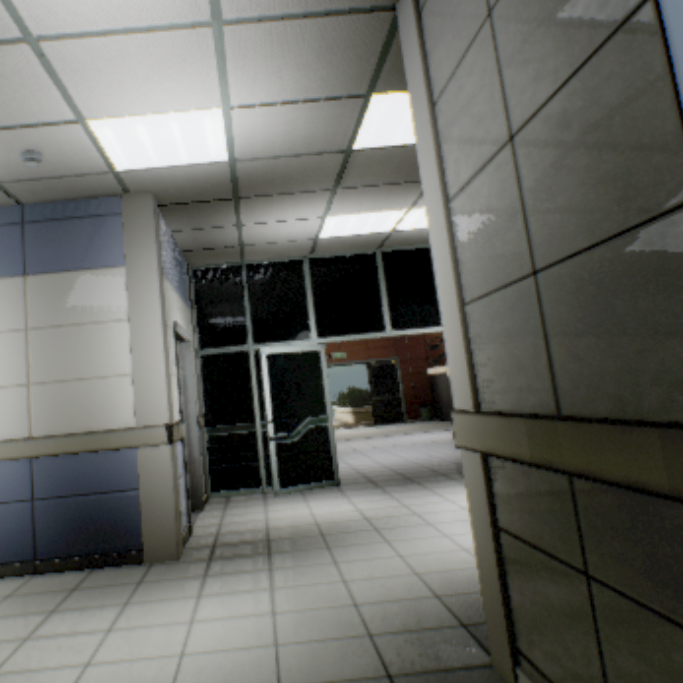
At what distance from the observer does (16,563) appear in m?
5.22

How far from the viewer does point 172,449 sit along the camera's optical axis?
552cm

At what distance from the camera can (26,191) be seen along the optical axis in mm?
5174

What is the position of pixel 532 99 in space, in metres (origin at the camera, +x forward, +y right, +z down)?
(2.09, 0.61, -0.79)

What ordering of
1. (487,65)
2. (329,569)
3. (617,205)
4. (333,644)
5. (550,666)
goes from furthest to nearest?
(329,569) > (333,644) > (550,666) > (487,65) > (617,205)

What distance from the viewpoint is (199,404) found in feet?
28.2

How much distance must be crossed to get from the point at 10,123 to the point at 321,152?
8.16 feet

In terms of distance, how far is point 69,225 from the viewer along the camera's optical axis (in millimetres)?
5518

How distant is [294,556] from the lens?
5.29 m

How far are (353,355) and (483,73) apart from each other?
65.6ft

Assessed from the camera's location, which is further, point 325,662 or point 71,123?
point 71,123

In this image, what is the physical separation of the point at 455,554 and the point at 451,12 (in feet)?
12.5

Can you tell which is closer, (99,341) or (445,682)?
(445,682)

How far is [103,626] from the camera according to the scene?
12.7 feet

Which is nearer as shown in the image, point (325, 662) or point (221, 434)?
point (325, 662)

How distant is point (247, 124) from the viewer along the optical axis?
14.8ft

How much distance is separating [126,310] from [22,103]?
2222 mm

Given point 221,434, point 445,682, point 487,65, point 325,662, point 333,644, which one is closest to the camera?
point 487,65

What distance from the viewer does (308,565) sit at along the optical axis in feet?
16.3

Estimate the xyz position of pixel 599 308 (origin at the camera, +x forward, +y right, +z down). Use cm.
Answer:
(188, 71, -10)

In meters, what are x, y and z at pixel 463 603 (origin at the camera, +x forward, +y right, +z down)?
(3.95, 0.68, 1.51)

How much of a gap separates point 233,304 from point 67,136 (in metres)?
4.87

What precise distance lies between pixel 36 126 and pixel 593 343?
381 cm
